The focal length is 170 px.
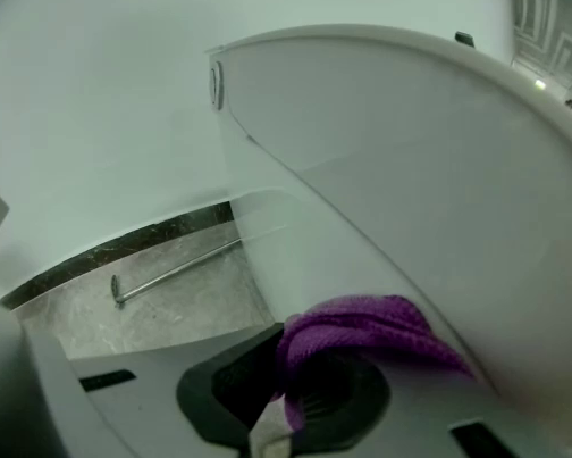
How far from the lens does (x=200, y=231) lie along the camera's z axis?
24.33 inches

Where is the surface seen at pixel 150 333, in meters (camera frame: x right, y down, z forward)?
(-0.371, 0.278, 0.349)

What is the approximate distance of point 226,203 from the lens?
2.002 ft

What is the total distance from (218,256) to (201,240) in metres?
0.104

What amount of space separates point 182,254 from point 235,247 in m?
0.190

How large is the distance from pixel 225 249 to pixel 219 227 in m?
0.116

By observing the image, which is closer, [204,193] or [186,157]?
[186,157]

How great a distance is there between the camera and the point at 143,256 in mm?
509

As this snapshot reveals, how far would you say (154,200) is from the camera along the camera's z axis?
18.03 inches

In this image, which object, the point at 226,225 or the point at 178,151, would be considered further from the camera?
the point at 226,225

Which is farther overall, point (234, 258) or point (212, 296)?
point (234, 258)

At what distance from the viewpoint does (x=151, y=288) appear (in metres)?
0.438

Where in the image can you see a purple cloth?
(369, 331)

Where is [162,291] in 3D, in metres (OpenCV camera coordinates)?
(-0.373, 0.184, 0.438)

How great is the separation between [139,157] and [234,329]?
518 millimetres

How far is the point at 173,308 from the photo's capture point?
41.0cm

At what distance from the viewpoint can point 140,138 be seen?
0.330 metres

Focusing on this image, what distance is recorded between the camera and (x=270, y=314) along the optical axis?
0.437m
